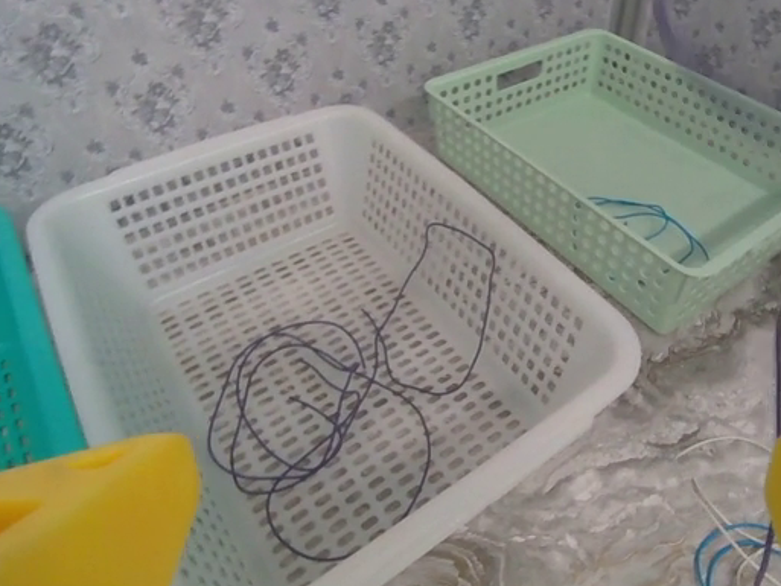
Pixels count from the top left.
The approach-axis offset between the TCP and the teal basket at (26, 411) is 9in.
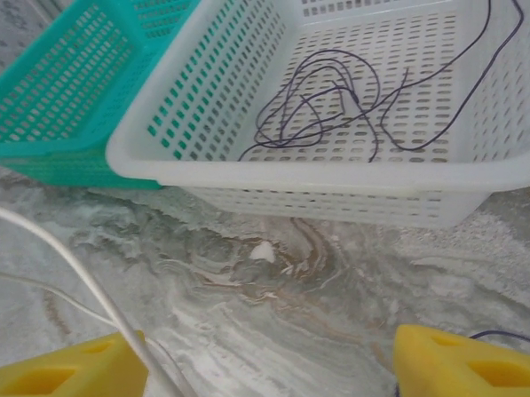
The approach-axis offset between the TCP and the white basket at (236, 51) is 12in.
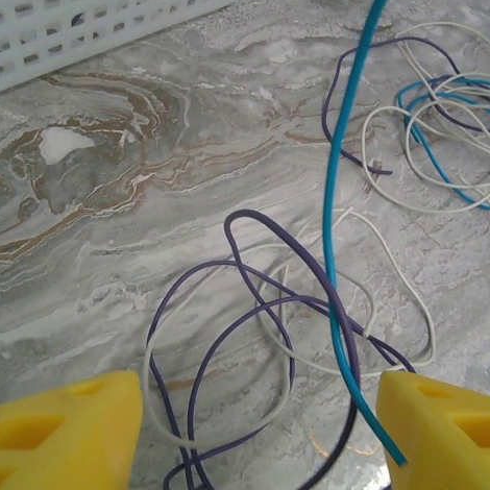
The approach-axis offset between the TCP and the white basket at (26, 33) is 4in.
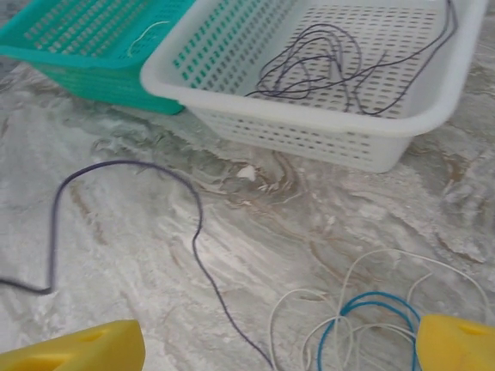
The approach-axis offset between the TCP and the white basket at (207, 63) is 13in.
